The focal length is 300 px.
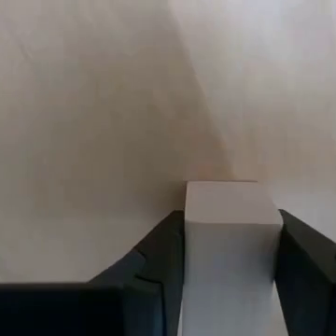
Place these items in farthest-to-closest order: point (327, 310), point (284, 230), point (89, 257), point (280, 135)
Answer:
point (89, 257), point (280, 135), point (284, 230), point (327, 310)

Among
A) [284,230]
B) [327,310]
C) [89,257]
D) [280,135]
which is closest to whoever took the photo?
[327,310]

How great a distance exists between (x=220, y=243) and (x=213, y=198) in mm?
17

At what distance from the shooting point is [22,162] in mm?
113

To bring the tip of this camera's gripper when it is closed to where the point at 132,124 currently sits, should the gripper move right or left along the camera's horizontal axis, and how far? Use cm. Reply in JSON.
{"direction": "left", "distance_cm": 3.4}

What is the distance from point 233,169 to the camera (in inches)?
4.37

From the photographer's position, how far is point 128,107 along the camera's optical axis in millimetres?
105

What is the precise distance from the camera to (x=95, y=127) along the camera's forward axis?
10.8 cm

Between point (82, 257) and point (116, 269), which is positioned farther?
point (82, 257)

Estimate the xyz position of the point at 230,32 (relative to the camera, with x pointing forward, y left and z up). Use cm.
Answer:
(9.5, -2.0, 4.3)

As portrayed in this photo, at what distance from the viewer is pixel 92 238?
0.124 metres

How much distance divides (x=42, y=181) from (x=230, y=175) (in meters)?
0.069

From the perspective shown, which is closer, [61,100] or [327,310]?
[327,310]

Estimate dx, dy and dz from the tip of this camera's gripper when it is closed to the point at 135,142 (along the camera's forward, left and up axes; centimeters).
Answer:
(0.2, 3.3, 2.8)

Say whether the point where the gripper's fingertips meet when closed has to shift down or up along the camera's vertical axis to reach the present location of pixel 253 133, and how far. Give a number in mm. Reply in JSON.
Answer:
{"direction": "up", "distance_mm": 31}

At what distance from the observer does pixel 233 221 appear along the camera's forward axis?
0.275ft

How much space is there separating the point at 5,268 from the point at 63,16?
0.100 metres

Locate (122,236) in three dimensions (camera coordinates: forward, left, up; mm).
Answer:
(123, 18, -27)

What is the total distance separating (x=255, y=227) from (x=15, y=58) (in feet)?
0.296

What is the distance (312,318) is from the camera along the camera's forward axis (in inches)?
2.71

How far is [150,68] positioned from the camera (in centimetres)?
10.0

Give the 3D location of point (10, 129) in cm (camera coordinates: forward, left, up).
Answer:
(10.9, 5.3, 1.3)

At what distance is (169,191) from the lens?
11.5 centimetres

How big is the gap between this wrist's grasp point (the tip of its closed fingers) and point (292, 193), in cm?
2.9

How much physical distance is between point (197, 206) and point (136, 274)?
0.035 meters

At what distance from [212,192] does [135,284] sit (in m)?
0.051

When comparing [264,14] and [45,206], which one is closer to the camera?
[264,14]
